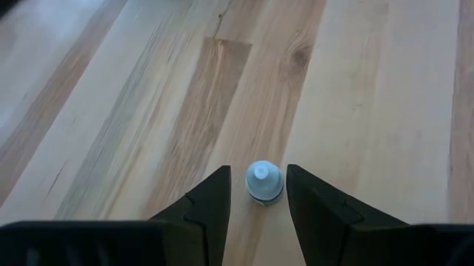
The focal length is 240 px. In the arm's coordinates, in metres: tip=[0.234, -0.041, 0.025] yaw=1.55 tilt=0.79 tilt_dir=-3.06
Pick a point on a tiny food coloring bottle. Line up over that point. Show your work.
Tiny food coloring bottle: at (264, 185)
Going straight down, the gripper lands at: (261, 180)
Error right in the image ≈ 0.002 m
Error up in the image ≈ -0.002 m
Image right, in the arm's axes = (cos(yaw), sin(yaw)) = (cos(1.55), sin(1.55)) = (0.021, 1.000)
Image up, in the arm's axes = (-sin(yaw), cos(yaw)) = (-1.000, 0.021)
Move = error right × image right + error up × image up = 0.002 × (0.021, 1.000) + (-0.002) × (-1.000, 0.021) = (0.002, 0.002) m
Target = tip + move = (0.234, -0.041) + (0.002, 0.002) = (0.236, -0.039) m
Length of the move = √(0.002² + 0.002²) = 0.003 m
Lined up already (within 0.02 m)? 0.003 < 0.02, so yes
